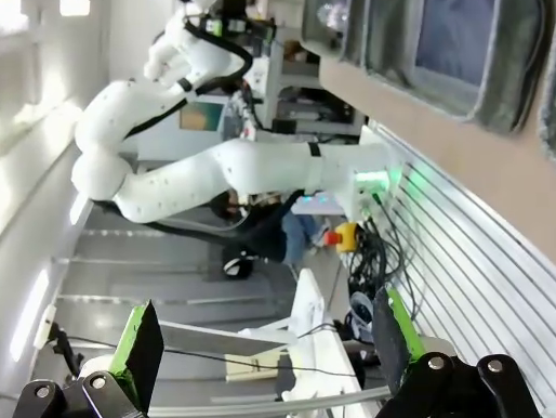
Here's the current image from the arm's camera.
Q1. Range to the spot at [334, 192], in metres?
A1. 0.95 m

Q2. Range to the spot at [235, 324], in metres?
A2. 3.83 m

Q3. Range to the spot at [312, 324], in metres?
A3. 1.10 m

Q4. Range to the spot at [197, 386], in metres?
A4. 3.30 m

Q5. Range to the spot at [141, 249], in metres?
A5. 4.28 m

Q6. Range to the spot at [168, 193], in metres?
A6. 0.85 m

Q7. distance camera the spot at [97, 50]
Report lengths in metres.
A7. 4.55 m

